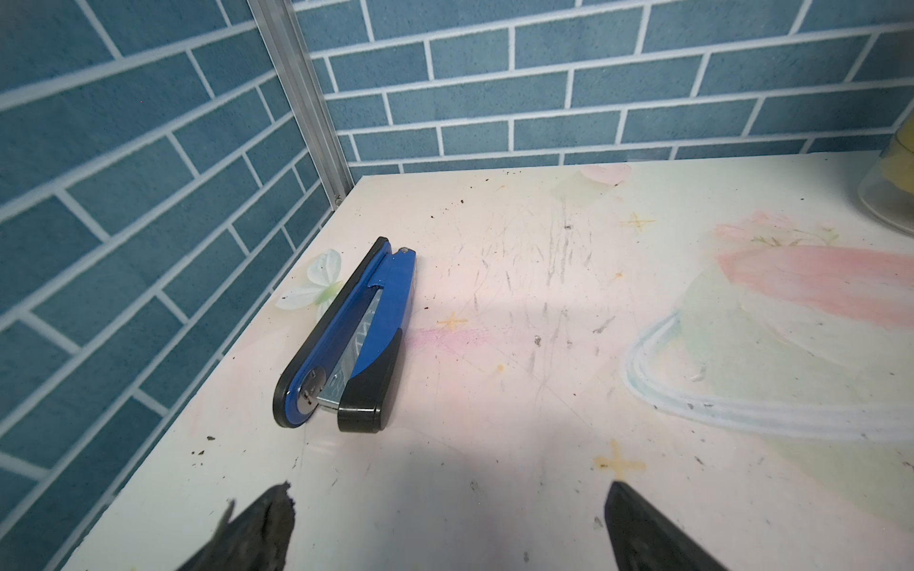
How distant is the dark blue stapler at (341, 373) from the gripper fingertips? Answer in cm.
13.7 centimeters
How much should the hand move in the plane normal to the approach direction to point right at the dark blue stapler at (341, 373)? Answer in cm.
7.0 centimeters to the left / 4.6 centimeters down
